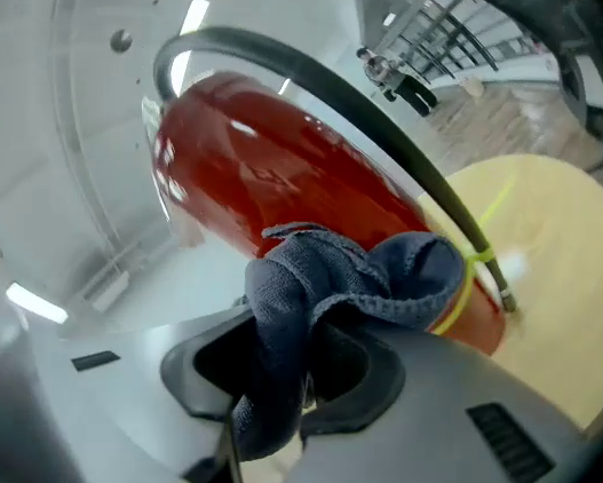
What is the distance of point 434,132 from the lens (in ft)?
6.095

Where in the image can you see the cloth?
(324, 297)

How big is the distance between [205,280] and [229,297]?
71.4 cm

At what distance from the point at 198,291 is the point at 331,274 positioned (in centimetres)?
450.1

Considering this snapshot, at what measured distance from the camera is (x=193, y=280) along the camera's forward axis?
12.194ft

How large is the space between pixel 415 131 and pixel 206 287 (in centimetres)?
553.6

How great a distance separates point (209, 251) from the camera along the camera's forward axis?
4.275m

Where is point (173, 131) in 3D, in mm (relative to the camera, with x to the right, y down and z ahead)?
(-94, -80, 91)

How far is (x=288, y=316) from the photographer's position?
0.078m

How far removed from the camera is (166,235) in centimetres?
339.1

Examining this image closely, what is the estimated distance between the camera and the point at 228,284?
4.121 m

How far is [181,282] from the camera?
354.1 centimetres

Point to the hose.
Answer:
(356, 113)

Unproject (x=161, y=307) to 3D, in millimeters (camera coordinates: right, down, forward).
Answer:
(-3029, 1554, 3056)

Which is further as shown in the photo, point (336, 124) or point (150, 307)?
point (336, 124)

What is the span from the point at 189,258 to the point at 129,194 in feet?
6.890

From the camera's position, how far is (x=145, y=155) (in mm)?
2169

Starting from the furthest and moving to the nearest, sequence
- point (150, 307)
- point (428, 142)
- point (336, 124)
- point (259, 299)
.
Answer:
point (336, 124), point (150, 307), point (428, 142), point (259, 299)
